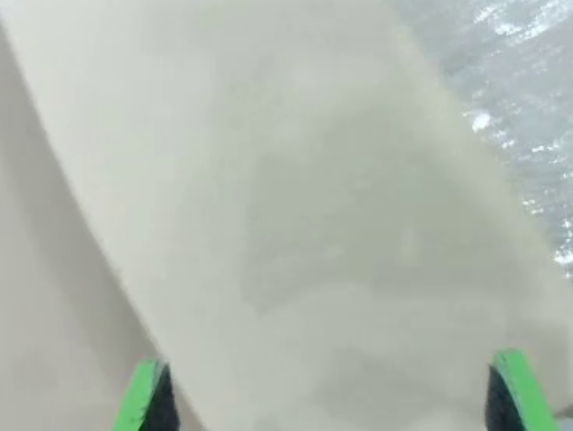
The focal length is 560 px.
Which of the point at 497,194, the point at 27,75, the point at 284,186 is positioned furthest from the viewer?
the point at 27,75

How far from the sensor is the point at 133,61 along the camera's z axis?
7.50 inches

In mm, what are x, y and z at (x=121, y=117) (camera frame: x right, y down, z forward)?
(-59, -35, 192)

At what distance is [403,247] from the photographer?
16.1 centimetres

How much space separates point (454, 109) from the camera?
154 millimetres

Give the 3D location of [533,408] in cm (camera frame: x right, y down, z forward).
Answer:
(5.1, 4.1, 10.5)

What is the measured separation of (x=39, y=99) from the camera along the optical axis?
0.674ft

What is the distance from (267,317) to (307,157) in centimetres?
5.2

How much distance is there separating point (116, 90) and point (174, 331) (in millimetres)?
87

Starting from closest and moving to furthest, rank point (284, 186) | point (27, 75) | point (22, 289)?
point (284, 186) < point (27, 75) < point (22, 289)

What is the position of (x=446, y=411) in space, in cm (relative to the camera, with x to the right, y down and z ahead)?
(4.8, 6.0, 15.9)

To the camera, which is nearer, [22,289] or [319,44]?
[319,44]

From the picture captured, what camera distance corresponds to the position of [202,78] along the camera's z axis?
7.14 inches

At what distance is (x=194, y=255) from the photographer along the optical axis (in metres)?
0.184

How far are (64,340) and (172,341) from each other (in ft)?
0.369

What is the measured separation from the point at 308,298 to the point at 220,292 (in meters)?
0.030

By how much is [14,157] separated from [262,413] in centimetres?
20.1

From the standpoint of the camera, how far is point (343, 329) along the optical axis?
0.168m

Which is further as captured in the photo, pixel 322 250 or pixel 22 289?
pixel 22 289

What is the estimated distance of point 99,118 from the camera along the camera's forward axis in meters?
0.195

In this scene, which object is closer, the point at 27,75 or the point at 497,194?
the point at 497,194

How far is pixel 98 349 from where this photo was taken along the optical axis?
10.48 inches

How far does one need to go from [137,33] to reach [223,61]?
38 mm
